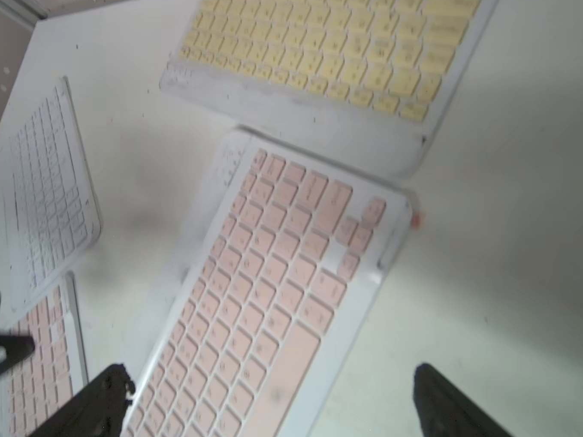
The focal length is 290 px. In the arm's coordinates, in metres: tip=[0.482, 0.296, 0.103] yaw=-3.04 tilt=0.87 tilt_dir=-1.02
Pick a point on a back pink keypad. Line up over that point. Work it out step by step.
Back pink keypad: pixel (264, 304)
Where the gripper would land: (338, 349)
Gap right in the picture ≈ -0.047 m
Gap up in the picture ≈ 0.023 m
Picture right, in the arm's axes = (cos(yaw), sin(yaw)) = (cos(-3.04), sin(-3.04)) = (-0.995, -0.101)
Picture up, in the arm's axes = (-sin(yaw), cos(yaw)) = (0.101, -0.995)
Move = gap right × picture right + gap up × picture up = -0.047 × (-0.995, -0.101) + 0.023 × (0.101, -0.995) = (0.049, -0.018) m
New position = tip + move = (0.482, 0.296) + (0.049, -0.018) = (0.531, 0.278) m
Distance to move = √(0.049² + (-0.018)²) = 0.052 m
Lined up already (within 0.02 m)? 0.052 ≥ 0.02, so no
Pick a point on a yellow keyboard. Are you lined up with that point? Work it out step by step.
Yellow keyboard: pixel (346, 30)
Where the gripper would land: (338, 349)
Gap right in the picture ≈ 0.022 m
Gap up in the picture ≈ 0.199 m
Picture right, in the arm's axes = (cos(yaw), sin(yaw)) = (cos(-3.04), sin(-3.04)) = (-0.995, -0.101)
Picture up, in the arm's axes = (-sin(yaw), cos(yaw)) = (0.101, -0.995)
Move = gap right × picture right + gap up × picture up = 0.022 × (-0.995, -0.101) + 0.199 × (0.101, -0.995) = (-0.002, -0.200) m
New position = tip + move = (0.482, 0.296) + (-0.002, -0.200) = (0.480, 0.096) m
Distance to move = √((-0.002)² + (-0.200)²) = 0.200 m
Lined up (within 0.02 m)? 0.200 ≥ 0.02, so no
